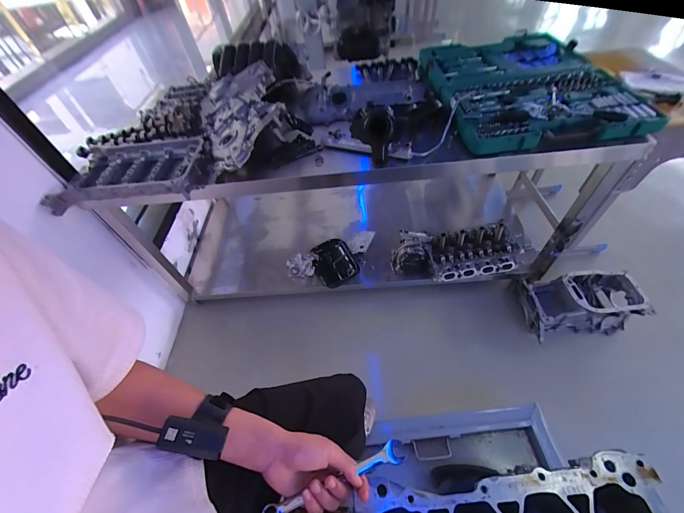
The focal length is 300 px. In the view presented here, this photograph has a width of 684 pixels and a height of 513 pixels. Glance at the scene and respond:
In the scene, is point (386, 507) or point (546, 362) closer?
point (386, 507)

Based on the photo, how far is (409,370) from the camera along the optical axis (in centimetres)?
164.5

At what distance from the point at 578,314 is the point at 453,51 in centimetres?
114.2

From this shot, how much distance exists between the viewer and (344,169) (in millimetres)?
948

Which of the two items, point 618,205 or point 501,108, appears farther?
point 618,205

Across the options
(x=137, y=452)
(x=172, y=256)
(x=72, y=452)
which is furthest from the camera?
(x=172, y=256)

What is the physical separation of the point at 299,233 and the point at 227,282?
1.686 feet

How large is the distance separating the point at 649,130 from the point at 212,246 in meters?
1.874

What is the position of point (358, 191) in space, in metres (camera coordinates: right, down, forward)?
(0.100, -0.392, 1.840)

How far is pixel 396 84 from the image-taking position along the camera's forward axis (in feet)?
3.961

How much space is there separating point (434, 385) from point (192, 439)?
1497 millimetres

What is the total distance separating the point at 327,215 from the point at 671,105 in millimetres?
1419

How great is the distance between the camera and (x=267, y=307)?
1728 millimetres

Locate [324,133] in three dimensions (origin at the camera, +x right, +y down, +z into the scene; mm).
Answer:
(-61, -428, 1055)

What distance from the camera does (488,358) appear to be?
150.7cm

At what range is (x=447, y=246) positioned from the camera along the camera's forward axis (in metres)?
1.439

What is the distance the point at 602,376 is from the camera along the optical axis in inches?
51.16

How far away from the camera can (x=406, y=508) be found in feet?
1.263

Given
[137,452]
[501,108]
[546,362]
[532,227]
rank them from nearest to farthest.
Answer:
[137,452]
[501,108]
[546,362]
[532,227]

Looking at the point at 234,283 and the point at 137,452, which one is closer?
the point at 137,452

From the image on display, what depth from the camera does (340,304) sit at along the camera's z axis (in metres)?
1.727

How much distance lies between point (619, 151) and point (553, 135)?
0.694 ft

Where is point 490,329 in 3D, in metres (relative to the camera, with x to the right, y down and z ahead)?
(0.733, 0.361, 1.502)
